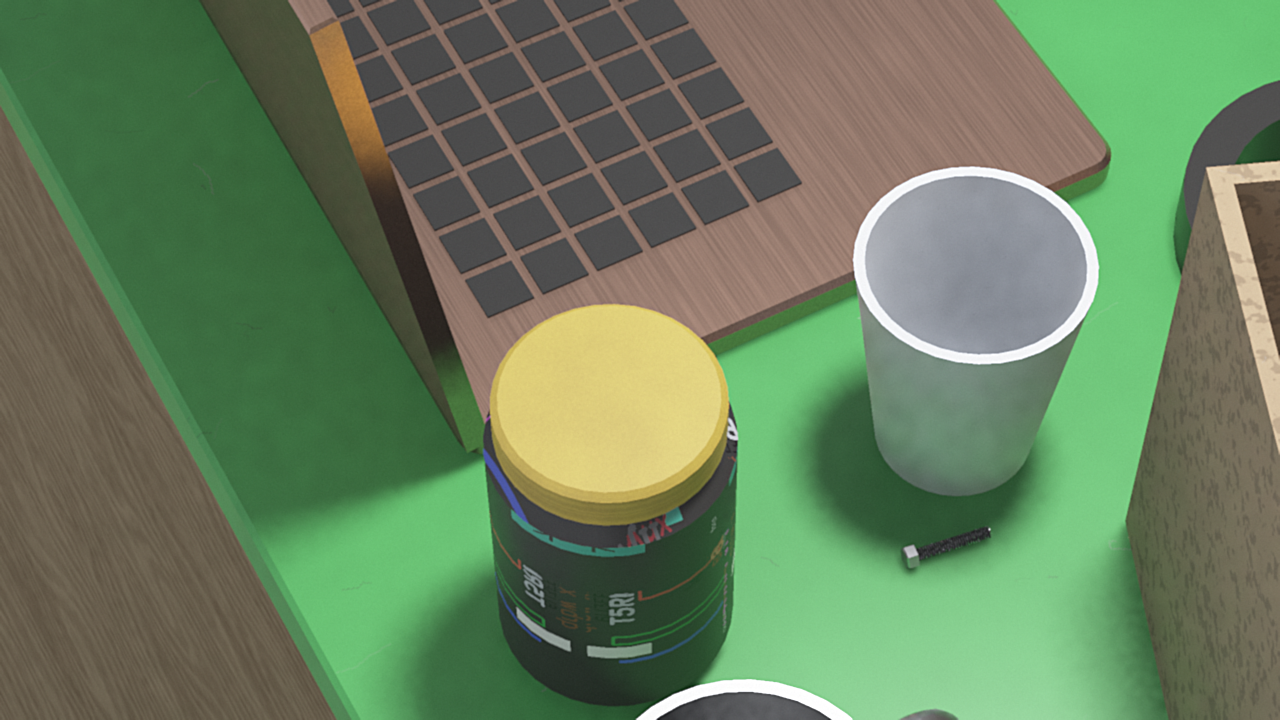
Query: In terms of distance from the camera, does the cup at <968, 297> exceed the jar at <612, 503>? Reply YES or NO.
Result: YES
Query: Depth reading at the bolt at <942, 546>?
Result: Close to 35.4 inches.
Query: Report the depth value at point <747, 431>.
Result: Depth: 36.6 inches.
